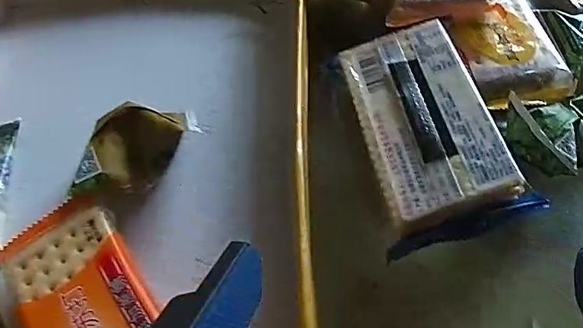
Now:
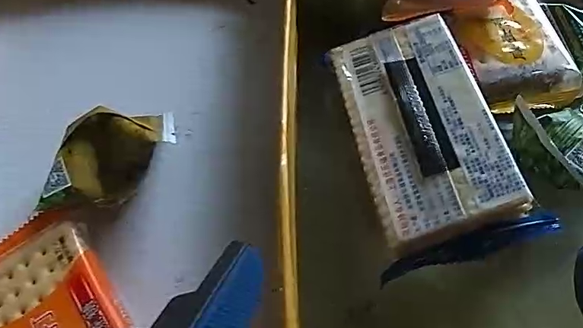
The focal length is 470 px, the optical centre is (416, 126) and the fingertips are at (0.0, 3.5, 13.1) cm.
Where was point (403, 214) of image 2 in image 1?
[407, 196]
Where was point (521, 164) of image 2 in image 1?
[514, 152]
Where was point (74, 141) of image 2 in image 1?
[105, 132]
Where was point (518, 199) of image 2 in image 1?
[511, 182]
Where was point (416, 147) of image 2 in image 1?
[417, 137]
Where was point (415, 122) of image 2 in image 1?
[416, 116]
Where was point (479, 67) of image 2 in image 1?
[476, 67]
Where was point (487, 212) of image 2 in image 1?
[483, 193]
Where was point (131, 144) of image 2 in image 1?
[158, 134]
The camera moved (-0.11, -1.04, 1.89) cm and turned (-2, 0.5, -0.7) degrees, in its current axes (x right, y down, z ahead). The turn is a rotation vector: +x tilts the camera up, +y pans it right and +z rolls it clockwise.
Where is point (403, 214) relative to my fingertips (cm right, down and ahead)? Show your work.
Match in image 1: (407, 196)
Lens distortion: small
Without the rotation = (407, 196) rotated by (2, -0.5, 0.7) degrees = (402, 179)
Shift in y = 179 − 214 = -35 px
Pixels from centre = 179 − 126 = 53 px
Depth = (focal length × move down − pixels from centre × move ahead) ÷ shift = (470 × (-1.04) − 53 × 1.89) ÷ (-35) = (-488.8 − 100.17) ÷ (-35) = -588.97 ÷ (-35) = 16.8 cm
Right of the camera = (x − centre x) × depth ÷ focal length = (403 − 416) × 16.8 ÷ 470 = -0.5 cm
Down from the camera = (y − centre y) × depth ÷ focal length = (214 − 126) × 16.8 ÷ 470 = 3.1 cm
Offset = (right, down, depth) − fingertips = (-0.5, 3.1, 16.8) − (0.0, 3.5, 13.1) = (-0.5, -0.4, 3.7) cm
Between the fingers? no
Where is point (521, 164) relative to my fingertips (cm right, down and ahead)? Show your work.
Match in image 1: (514, 152)
Lens distortion: small
Without the rotation = (514, 152) rotated by (2, -0.5, 0.7) degrees = (509, 137)
Shift in y = 137 − 164 = -27 px
Pixels from centre = 137 − 126 = 11 px
Depth = (focal length × move down − pixels from centre × move ahead) ÷ shift = (470 × (-1.04) − 11 × 1.89) ÷ (-27) = (-488.8 − 20.79) ÷ (-27) = -509.59 ÷ (-27) = 18.9 cm
Right of the camera = (x − centre x) × depth ÷ focal length = (521 − 416) × 18.9 ÷ 470 = 4.2 cm
Down from the camera = (y − centre y) × depth ÷ focal length = (164 − 126) × 18.9 ÷ 470 = 1.5 cm
Offset = (right, down, depth) − fingertips = (4.2, 1.5, 18.9) − (0.0, 3.5, 13.1) = (4.2, -2.0, 5.8) cm
Between the fingers? no
